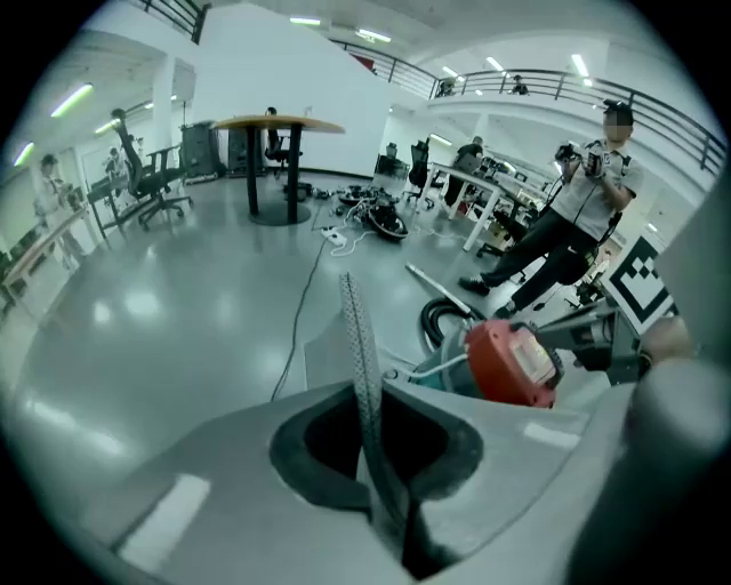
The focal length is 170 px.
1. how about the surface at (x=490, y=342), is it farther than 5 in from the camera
yes
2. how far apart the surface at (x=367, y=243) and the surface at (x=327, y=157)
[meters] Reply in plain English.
A string stretched from the surface at (x=367, y=243) to the surface at (x=327, y=157) would measure 2.997 m.
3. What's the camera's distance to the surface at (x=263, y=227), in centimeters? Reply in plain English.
The distance from the camera to the surface at (x=263, y=227) is 112.5 cm.
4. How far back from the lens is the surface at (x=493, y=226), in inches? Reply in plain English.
From the viewpoint of this photo, the surface at (x=493, y=226) is 107.6 in away.
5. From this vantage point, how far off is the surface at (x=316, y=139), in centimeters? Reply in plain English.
The surface at (x=316, y=139) sits 256.9 cm from the camera.
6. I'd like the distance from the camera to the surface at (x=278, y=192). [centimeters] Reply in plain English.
The z-distance from the camera to the surface at (x=278, y=192) is 176.1 cm.
